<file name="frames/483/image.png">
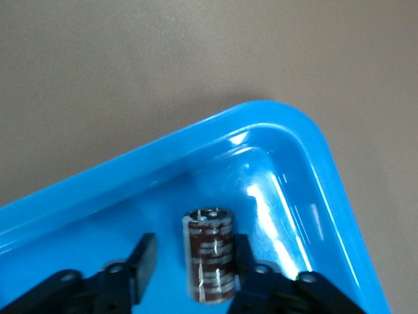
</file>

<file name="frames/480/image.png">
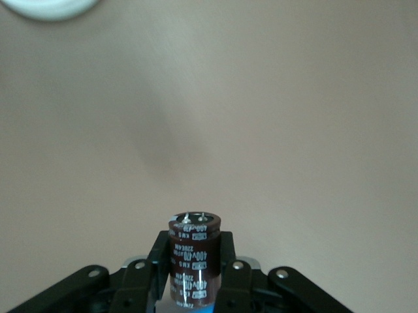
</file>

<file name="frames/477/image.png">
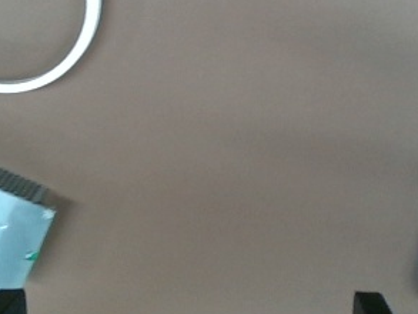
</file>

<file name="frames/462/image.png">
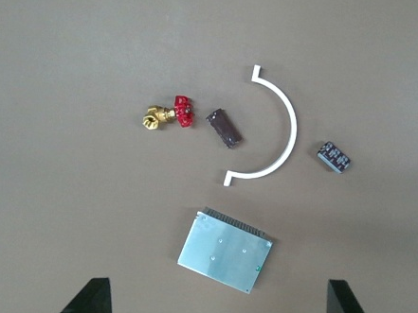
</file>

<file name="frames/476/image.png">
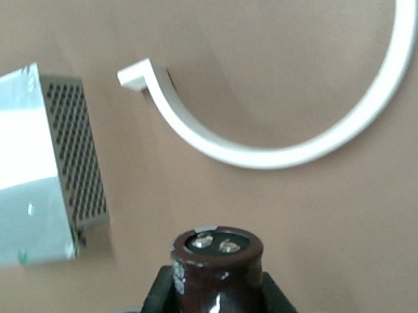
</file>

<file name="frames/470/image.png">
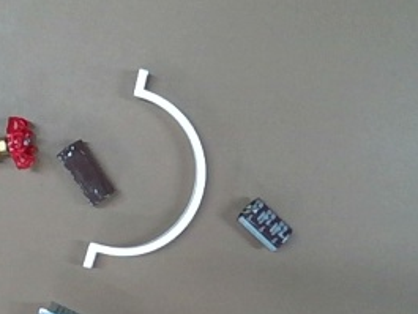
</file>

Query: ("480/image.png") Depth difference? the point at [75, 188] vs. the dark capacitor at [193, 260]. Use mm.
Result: About 158 millimeters further away.
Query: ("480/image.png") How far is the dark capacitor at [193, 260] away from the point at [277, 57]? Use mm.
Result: Somewhere around 254 millimeters.
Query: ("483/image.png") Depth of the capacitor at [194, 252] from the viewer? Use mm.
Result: Maybe 132 millimeters.
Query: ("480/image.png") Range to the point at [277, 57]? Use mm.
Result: Somewhere near 298 millimeters.
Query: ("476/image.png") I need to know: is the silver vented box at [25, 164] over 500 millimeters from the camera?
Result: No.
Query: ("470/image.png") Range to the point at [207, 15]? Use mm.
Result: The depth is 618 millimeters.
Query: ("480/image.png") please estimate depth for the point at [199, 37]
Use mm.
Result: Approximately 297 millimeters.
